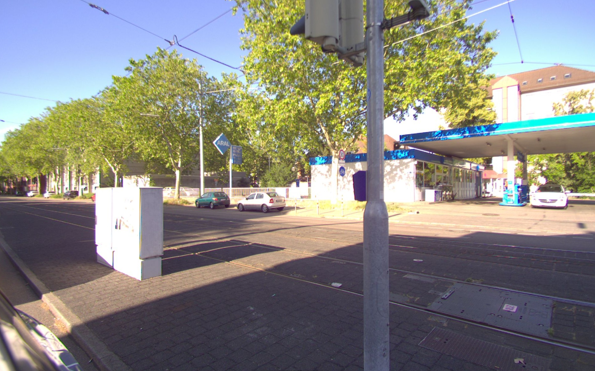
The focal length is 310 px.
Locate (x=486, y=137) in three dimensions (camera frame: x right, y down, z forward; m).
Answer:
(12.69, -3.13, 20.97)

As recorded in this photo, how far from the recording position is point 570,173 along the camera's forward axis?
43170mm

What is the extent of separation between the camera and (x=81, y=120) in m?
42.5

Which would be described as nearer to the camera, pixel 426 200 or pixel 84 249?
pixel 84 249

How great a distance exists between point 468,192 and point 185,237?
1384 inches

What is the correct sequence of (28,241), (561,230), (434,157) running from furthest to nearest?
(434,157)
(561,230)
(28,241)

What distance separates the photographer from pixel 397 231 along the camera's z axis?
1020cm

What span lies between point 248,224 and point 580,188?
4999cm

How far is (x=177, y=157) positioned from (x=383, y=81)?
38349mm

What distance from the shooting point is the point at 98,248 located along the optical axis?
7416 mm

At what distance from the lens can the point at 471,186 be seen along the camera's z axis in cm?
3708

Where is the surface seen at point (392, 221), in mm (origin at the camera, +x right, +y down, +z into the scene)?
(4678, 1725, 15383)

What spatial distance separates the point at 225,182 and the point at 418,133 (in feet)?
116

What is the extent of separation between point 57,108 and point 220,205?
42646 millimetres

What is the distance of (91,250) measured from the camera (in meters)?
7.13

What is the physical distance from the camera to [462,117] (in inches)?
1928

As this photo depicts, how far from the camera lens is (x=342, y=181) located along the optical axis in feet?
88.1

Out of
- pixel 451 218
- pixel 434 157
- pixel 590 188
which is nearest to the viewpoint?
pixel 451 218

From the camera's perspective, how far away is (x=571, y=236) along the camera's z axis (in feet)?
32.1

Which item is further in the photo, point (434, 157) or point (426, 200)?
point (434, 157)

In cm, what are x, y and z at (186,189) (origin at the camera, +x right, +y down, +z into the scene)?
(-1565, 52, 4351)

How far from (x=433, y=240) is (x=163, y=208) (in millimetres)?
6582

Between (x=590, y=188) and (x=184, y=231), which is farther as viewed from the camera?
(x=590, y=188)
